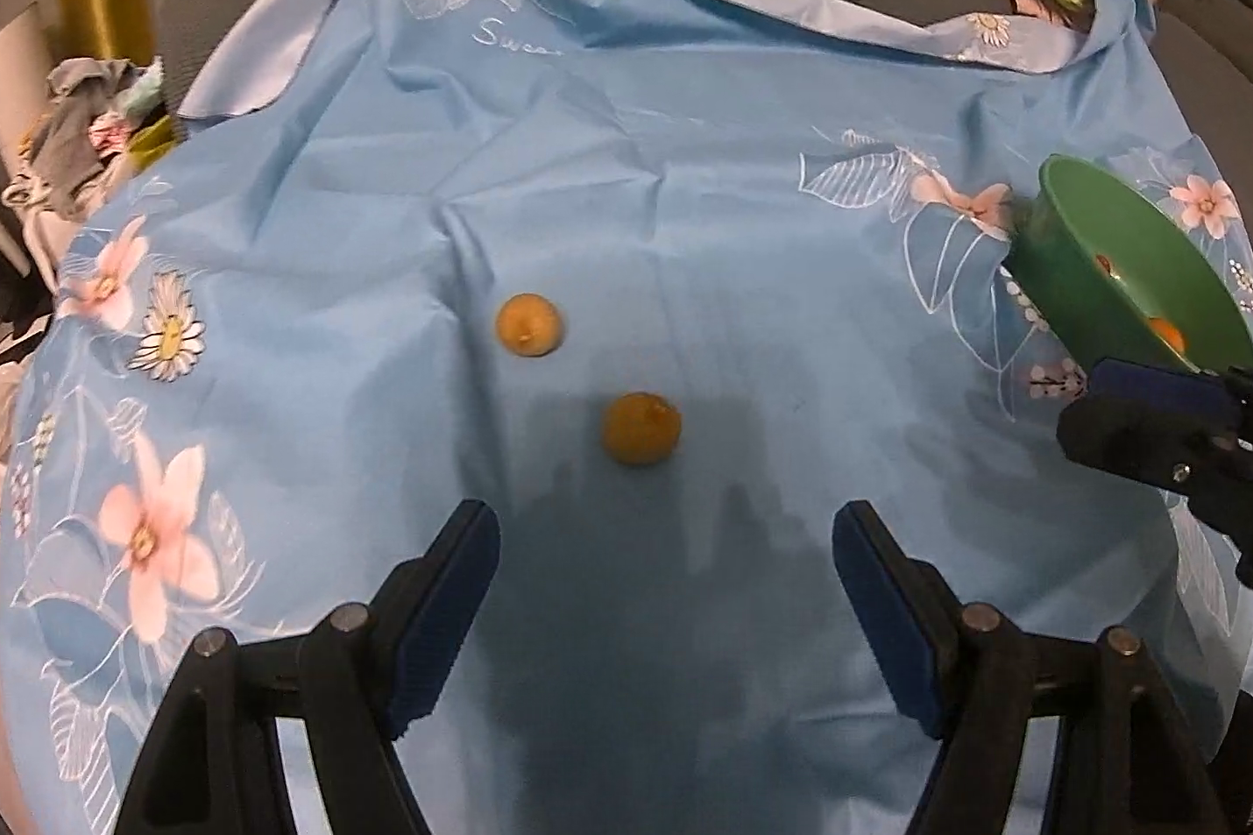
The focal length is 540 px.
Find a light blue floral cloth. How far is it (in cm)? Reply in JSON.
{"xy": [761, 216], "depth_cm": 27.9}
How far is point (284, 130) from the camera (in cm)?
27.2
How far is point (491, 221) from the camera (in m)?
0.24
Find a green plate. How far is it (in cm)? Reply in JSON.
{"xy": [1083, 216], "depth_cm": 30.0}
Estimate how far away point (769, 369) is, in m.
0.23
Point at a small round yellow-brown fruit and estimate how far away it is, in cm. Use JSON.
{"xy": [640, 426], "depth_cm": 18.4}
